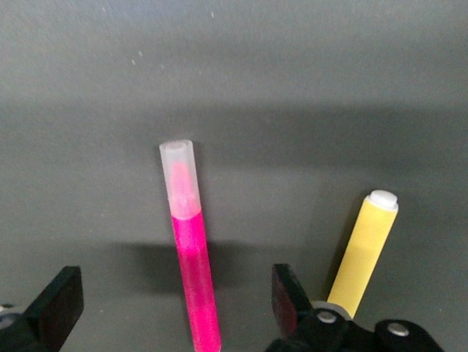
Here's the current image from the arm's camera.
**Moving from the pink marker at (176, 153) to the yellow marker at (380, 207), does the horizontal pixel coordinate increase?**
yes

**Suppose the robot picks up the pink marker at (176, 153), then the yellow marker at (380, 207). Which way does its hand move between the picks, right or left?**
right

